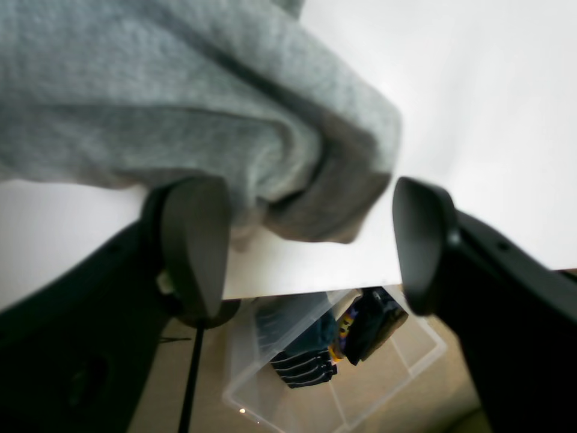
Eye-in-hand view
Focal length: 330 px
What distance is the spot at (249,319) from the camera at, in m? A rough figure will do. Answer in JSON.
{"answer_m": 0.96}

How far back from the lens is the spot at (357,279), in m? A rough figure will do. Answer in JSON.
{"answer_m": 0.19}

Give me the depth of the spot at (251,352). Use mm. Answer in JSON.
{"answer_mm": 838}

